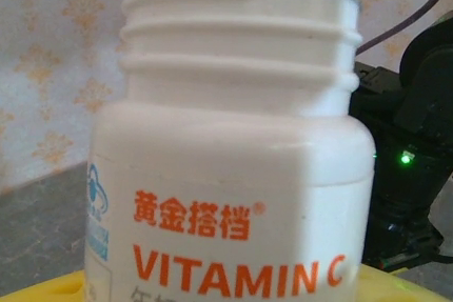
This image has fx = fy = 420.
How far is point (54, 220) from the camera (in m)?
0.50
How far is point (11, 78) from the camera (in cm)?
51.9
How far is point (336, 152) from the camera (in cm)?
5.4
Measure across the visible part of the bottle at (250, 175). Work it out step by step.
Real span ≈ 4.2 cm
Endpoints: (87, 170), (372, 180)
Span in the image = √((372 − 87)² + (180 − 170)²) = 285 px
